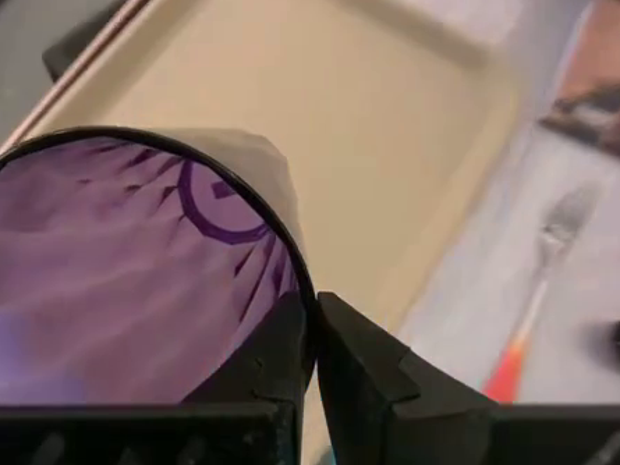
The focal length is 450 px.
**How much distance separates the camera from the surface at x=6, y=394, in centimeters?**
11.2 centimeters

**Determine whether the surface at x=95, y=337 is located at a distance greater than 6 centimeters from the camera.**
yes

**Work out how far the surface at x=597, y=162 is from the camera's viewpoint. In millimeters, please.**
433 millimeters

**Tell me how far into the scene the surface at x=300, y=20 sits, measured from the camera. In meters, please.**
0.466 meters

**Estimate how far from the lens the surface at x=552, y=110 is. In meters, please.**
0.447 meters

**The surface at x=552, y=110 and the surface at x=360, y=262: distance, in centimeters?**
23.8 centimeters

